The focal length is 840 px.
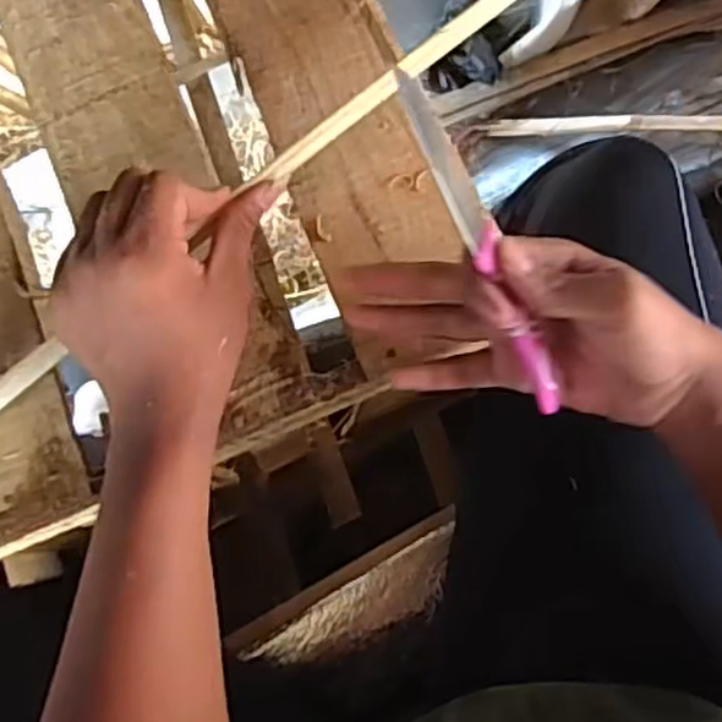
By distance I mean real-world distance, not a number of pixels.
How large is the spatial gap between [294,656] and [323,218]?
325 millimetres

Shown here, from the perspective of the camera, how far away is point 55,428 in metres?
0.48

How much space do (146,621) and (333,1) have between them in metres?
0.36

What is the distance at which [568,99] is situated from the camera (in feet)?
3.96

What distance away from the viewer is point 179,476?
424 millimetres

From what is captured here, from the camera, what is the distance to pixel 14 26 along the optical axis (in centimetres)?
52.6

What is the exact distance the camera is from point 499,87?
1.14m

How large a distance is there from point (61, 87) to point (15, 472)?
0.743 ft

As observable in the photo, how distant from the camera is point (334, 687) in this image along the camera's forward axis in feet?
2.04

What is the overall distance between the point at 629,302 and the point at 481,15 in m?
0.19

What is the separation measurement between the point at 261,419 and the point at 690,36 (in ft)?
3.24

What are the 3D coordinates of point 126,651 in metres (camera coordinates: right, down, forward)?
(-0.098, 0.122, 0.404)

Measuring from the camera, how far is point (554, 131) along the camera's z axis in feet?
3.69

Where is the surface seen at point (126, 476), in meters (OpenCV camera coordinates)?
(-0.107, 0.051, 0.424)

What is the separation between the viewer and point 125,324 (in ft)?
1.34

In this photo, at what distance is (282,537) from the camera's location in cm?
73.7

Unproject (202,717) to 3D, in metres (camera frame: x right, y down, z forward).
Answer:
(-0.066, 0.153, 0.411)

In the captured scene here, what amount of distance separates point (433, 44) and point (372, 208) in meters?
0.10
